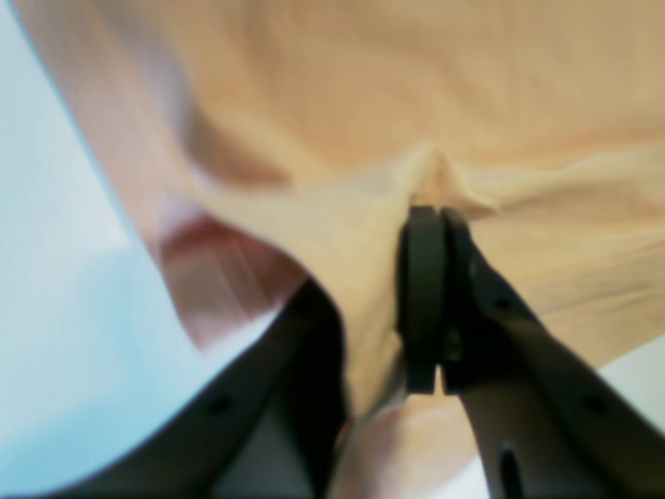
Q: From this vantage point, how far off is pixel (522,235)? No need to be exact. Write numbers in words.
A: One hundred fifty-four millimetres
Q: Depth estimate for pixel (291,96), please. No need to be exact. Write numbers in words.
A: One hundred sixty-two millimetres
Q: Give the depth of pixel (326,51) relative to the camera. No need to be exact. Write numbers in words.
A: One hundred sixty-three millimetres
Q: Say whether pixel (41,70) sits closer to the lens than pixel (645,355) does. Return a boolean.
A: True
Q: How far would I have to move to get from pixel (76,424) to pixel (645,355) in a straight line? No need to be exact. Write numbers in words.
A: Two hundred sixteen millimetres
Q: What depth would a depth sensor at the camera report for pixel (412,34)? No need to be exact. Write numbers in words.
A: One hundred sixty-six millimetres
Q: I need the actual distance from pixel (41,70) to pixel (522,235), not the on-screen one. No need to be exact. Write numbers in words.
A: One hundred sixty-three millimetres
